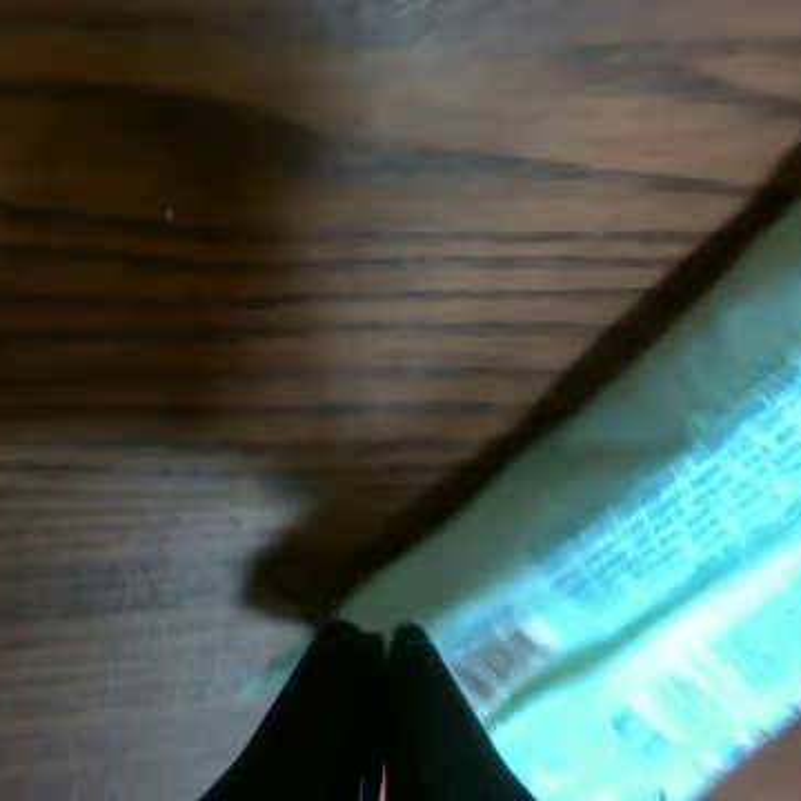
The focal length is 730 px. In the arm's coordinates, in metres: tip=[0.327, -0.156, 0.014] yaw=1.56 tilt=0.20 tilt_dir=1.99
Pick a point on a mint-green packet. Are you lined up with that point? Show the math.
Mint-green packet: at (753, 512)
Where the gripper would land: (342, 557)
Offset right in the image ≈ 0.053 m
Offset up in the image ≈ 0.018 m
Image right, in the arm's axes = (cos(yaw), sin(yaw)) = (cos(1.56), sin(1.56)) = (0.011, 1.000)
Image up, in the arm's axes = (-sin(yaw), cos(yaw)) = (-1.000, 0.011)
Move = offset right × image right + offset up × image up = 0.053 × (0.011, 1.000) + 0.018 × (-1.000, 0.011) = (-0.017, 0.053) m
Target = tip + move = (0.327, -0.156) + (-0.017, 0.053) = (0.310, -0.103) m
Distance to move = √((-0.017)² + 0.053²) = 0.056 m
Lined up (within 0.02 m)? 0.056 ≥ 0.02, so no
